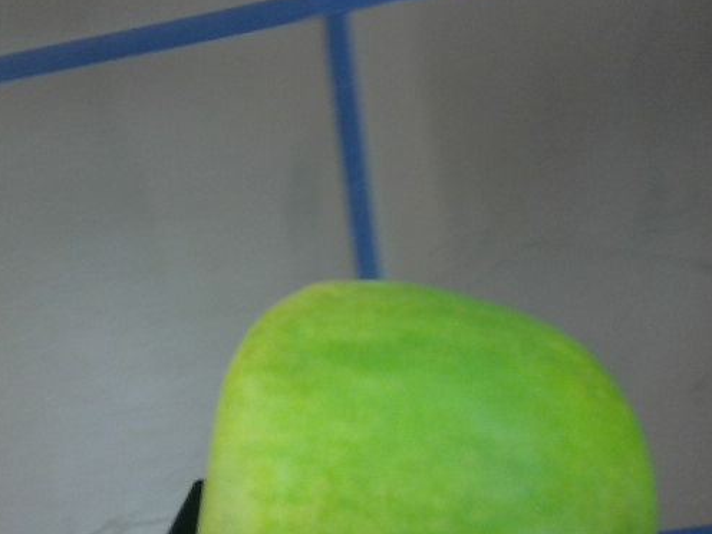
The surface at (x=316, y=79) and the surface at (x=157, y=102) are 6.1 cm apart.
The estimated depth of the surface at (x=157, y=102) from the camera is 25.2 cm.
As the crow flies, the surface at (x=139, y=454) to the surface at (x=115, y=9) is 17.8 cm.
